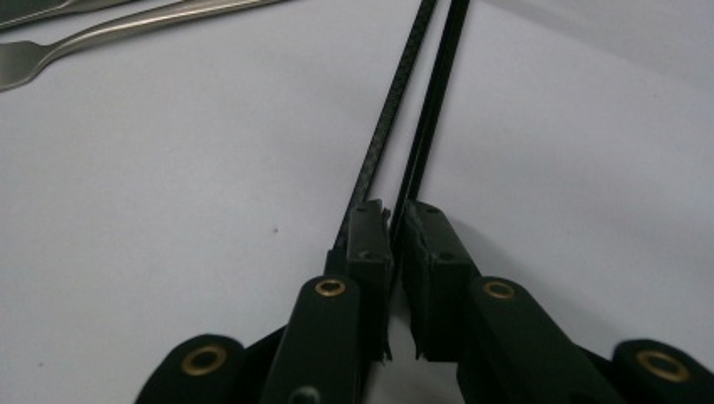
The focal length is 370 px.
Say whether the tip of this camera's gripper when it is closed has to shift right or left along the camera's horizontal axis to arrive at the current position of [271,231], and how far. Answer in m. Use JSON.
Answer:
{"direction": "left", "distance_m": 0.035}

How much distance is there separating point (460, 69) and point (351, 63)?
0.131ft

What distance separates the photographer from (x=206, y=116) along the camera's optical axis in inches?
5.17

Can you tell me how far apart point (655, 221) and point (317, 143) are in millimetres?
106

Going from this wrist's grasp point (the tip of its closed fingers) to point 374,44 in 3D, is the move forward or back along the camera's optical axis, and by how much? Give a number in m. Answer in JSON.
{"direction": "forward", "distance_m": 0.025}

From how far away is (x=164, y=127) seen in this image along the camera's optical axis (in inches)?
5.15

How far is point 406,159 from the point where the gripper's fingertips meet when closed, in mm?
24

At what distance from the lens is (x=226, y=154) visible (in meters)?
0.125

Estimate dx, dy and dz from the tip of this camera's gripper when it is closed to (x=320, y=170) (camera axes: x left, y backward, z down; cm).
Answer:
(2.1, -0.8, -1.7)

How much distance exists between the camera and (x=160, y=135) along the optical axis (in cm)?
13.0

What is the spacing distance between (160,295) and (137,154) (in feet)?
0.170

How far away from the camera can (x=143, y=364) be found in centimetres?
10.3

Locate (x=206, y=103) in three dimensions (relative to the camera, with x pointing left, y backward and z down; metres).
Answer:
(0.055, -0.133, -0.036)

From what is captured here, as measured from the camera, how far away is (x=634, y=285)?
0.334ft

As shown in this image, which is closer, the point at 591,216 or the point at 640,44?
the point at 591,216

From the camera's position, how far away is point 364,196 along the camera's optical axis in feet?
0.378

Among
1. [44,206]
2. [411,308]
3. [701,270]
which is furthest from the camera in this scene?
[44,206]

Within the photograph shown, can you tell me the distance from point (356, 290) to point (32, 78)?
16.2 centimetres

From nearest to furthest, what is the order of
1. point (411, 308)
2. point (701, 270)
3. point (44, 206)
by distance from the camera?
point (411, 308) → point (701, 270) → point (44, 206)

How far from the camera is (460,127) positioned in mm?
123

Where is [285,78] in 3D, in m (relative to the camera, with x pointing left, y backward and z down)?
(0.026, -0.135, -0.046)

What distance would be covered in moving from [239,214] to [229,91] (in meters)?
0.049

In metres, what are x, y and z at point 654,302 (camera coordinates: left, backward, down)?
(-0.082, -0.100, 0.028)

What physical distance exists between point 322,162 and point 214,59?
6.3 cm

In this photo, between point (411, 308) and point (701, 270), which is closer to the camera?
point (411, 308)

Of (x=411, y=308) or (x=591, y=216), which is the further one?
(x=591, y=216)

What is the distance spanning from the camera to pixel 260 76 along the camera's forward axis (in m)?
0.136
